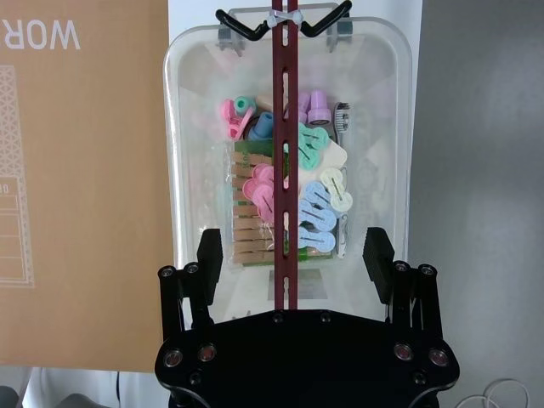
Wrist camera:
1. is point (529,269) nearer to camera compared to point (189,41)
No
2. depth of point (417,369)
Roughly 10.3 cm from the viewpoint.
3. Depth of point (171,343) from the viewer?
Roughly 11.3 cm from the viewpoint.
4. What depth would a depth sensor at the camera report for point (530,16)?
Approximately 88.3 cm.
5. What's the range from the camera to point (271,257)?
I'd say 39.9 cm.
6. Find the distance between point (54,304) and the camera.
Maybe 50.9 cm.
